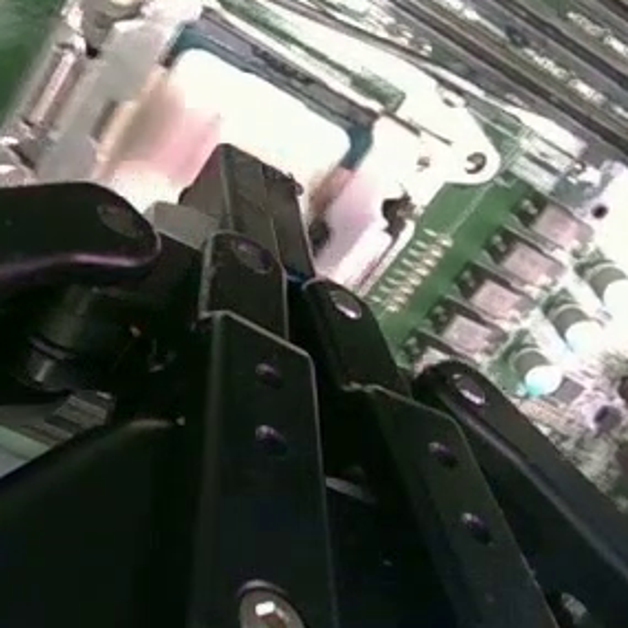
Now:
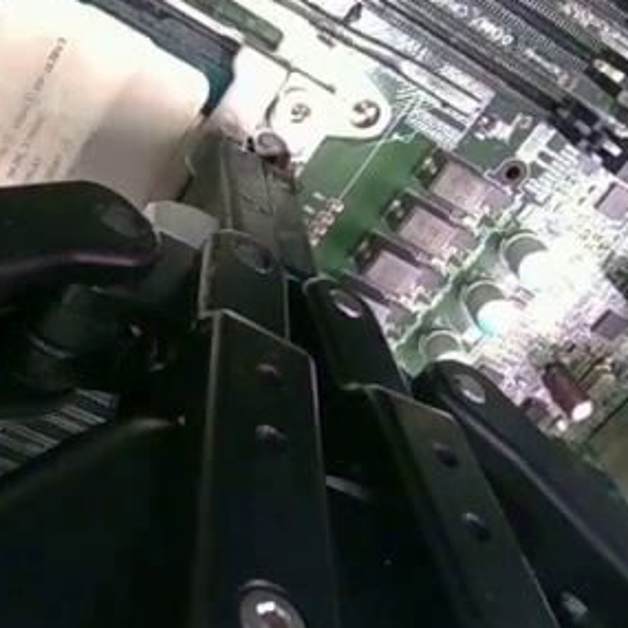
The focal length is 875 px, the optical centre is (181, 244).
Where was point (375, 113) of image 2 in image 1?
[483, 161]
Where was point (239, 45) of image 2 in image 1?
[377, 109]
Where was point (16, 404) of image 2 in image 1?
on the gripper
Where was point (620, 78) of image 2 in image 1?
out of view
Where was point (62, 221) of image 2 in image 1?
on the gripper
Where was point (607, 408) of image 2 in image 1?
out of view
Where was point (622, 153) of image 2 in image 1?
out of view
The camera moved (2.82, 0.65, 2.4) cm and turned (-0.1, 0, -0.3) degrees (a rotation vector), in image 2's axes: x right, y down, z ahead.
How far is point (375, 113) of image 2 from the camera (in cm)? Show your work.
Match in image 1: (483, 161)
Lens distortion: small
Without the rotation = (483, 161) rotated by (0.1, 0, 0.3) degrees = (483, 161)
Shift in x = 483 - 375 = 108 px
Pixels from centre = 483 - 181 = 302 px
Depth = (focal length × move right - pixels from centre × move ahead) / shift = (875 × 2.82 - 302 × 2.4) / 108 = (2467.5 - 724.8) / 108 = 1742.7 / 108 = 16.1 cm
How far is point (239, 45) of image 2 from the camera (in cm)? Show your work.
Match in image 1: (377, 109)
Lens distortion: small
Without the rotation = (377, 109) rotated by (0.1, 0, 0.3) degrees = (378, 108)
Shift in x = 378 - 239 = 139 px
Pixels from centre = 378 - 181 = 197 px
Depth = (focal length × move right - pixels from centre × move ahead) / shift = (875 × 2.82 - 197 × 2.4) / 139 = (2467.5 - 472.8) / 139 = 1994.7 / 139 = 14.4 cm
